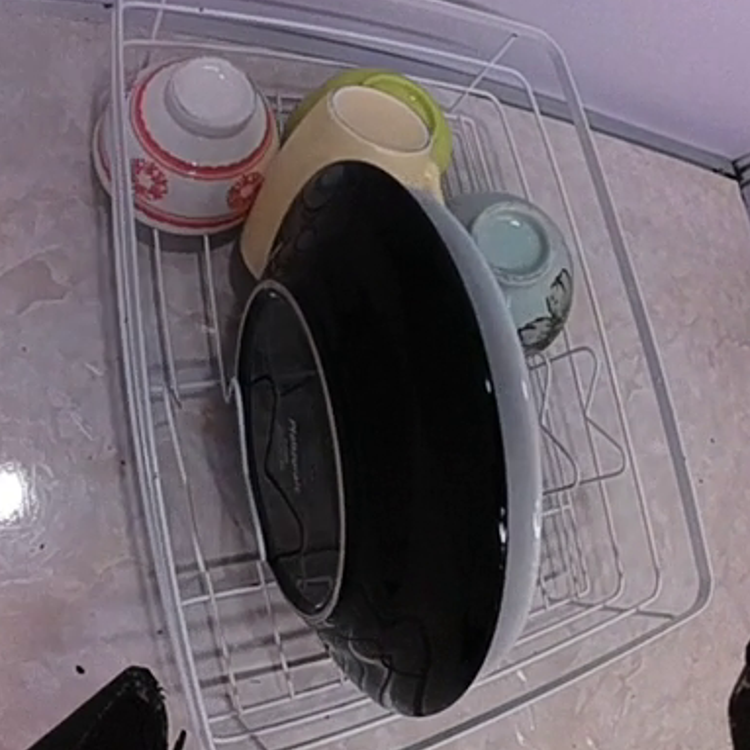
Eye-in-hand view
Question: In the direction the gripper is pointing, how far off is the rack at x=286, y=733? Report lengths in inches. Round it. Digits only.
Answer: 6

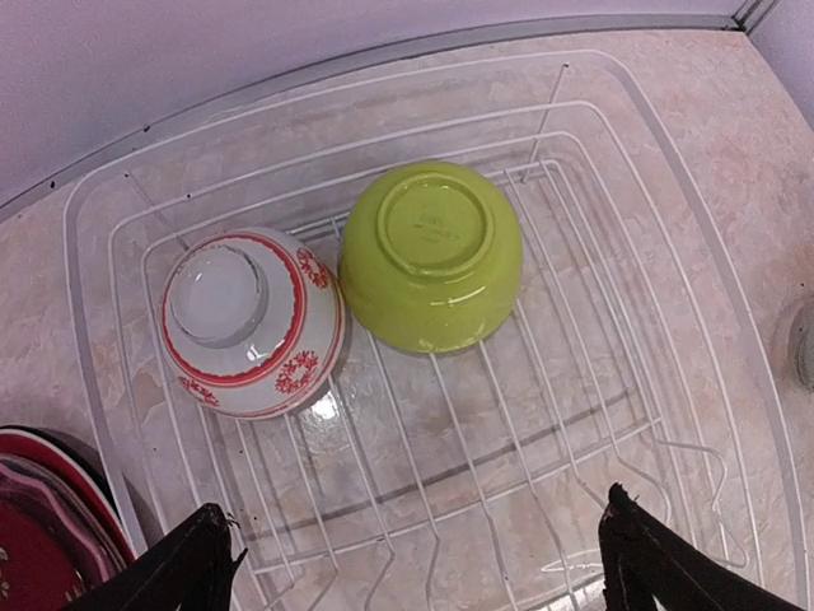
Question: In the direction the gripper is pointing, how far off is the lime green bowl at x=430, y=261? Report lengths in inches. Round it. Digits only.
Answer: 6

